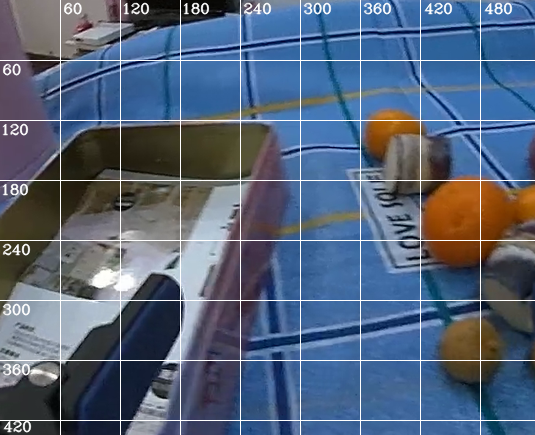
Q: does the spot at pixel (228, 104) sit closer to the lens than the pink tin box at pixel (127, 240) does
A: No.
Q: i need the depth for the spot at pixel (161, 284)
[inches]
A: 4.3
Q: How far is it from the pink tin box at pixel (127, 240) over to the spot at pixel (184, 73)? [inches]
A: 7.8
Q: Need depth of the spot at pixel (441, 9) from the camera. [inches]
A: 15.7
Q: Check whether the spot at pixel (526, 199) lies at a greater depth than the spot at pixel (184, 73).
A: No.
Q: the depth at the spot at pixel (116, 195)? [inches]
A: 12.0
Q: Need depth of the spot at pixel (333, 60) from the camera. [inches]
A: 15.7
